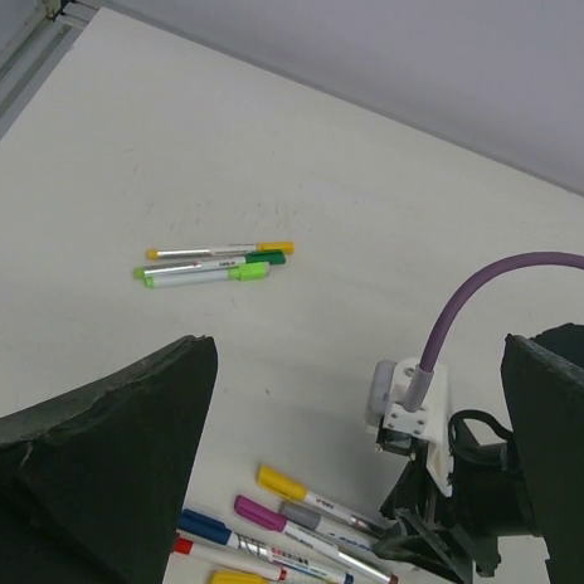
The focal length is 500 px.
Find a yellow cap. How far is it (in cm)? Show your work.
Location: (275, 482)
Edge pixels: (258, 473), (304, 497)
Size in pixels = √((304 − 258)² + (497 − 473)²) = 52 px
True size ≈ 4.1 cm
Distance from the camera = focal length × true size / size in pixels = 500 × 4.1 / 52 = 39.4 cm
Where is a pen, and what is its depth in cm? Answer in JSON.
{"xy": [252, 511], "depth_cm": 36.6}
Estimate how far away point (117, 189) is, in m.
0.471
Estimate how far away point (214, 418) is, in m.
0.398
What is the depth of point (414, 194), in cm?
62.8
